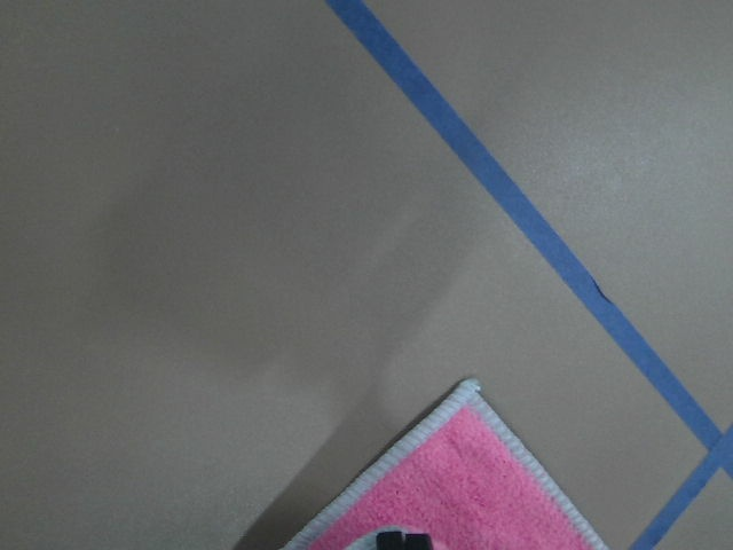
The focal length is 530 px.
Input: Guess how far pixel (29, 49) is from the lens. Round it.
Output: I'd say 16 centimeters.
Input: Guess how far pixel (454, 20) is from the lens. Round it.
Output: I'd say 19 centimeters.
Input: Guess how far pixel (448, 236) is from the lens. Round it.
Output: I'd say 20 centimeters.
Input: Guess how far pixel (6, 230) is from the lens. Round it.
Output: I'd say 16 centimeters.
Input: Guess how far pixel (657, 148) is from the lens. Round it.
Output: I'd say 21 centimeters.
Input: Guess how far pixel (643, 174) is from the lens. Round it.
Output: I'd say 21 centimeters.
